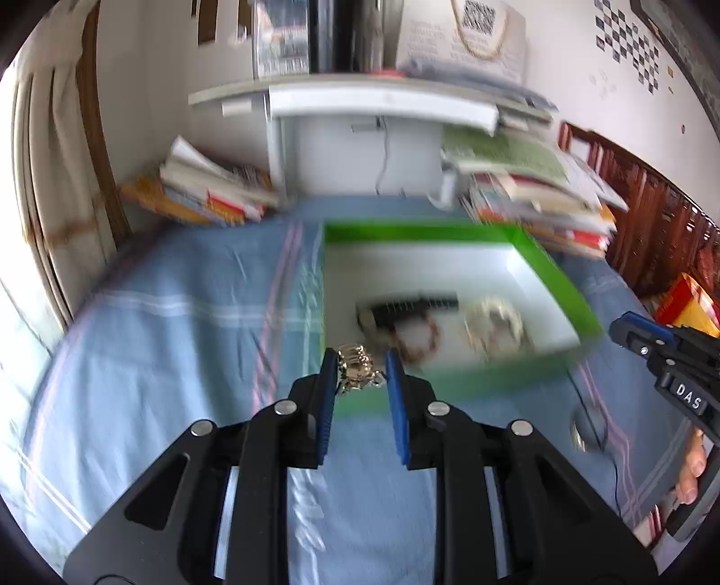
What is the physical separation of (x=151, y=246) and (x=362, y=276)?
396 millimetres

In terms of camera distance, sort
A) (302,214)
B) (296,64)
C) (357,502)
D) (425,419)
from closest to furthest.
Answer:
(425,419)
(357,502)
(296,64)
(302,214)

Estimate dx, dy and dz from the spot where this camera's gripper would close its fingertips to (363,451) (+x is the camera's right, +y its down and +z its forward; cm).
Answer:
(0.4, 9.7, 6.3)

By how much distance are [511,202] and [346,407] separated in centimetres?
38.0

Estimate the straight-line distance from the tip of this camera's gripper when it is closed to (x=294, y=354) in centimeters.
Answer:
15.1

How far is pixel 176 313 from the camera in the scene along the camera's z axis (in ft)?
0.943

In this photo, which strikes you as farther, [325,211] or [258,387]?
[325,211]

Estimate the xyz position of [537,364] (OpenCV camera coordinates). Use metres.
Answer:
(0.149, 0.066, 0.192)

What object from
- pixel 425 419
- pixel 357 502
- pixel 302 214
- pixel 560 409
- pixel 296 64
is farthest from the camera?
pixel 302 214

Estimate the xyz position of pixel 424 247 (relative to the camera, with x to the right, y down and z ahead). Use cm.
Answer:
(8.3, -4.9, 34.6)

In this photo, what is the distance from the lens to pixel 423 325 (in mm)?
291

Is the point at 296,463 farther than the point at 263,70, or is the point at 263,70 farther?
the point at 263,70

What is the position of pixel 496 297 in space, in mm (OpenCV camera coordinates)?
(180, 15, 333)

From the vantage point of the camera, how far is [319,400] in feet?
0.266

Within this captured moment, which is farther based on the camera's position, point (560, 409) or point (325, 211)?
point (325, 211)

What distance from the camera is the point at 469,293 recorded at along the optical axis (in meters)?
0.338

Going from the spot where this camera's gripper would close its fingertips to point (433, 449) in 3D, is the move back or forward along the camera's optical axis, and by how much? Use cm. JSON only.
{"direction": "back", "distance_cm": 6.6}

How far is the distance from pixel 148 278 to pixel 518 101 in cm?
57.4

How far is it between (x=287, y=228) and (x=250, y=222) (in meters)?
0.071

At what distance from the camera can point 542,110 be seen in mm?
247

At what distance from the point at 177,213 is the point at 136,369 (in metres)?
0.304

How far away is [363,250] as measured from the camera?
1.120 ft

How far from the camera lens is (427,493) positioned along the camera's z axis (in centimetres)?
16.5

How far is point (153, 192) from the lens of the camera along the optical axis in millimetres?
380

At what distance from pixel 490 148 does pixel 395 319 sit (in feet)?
0.967

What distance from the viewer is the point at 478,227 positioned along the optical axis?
33.2 centimetres

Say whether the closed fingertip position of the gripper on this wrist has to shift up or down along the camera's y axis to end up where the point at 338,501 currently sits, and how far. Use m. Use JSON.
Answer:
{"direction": "down", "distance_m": 0.126}
